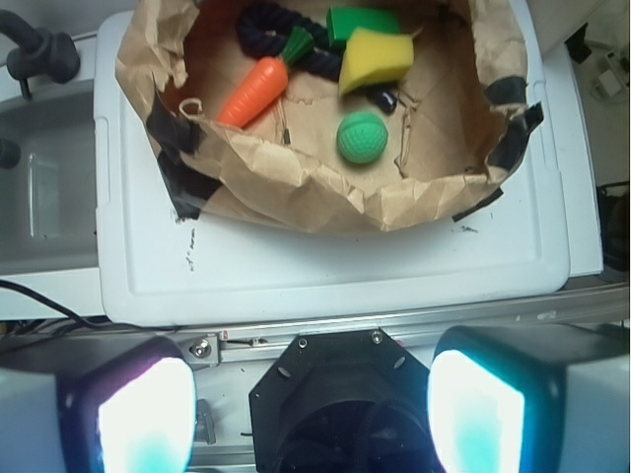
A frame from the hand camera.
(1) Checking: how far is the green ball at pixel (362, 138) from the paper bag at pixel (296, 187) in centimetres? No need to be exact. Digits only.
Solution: 10
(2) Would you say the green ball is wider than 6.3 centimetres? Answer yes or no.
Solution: no
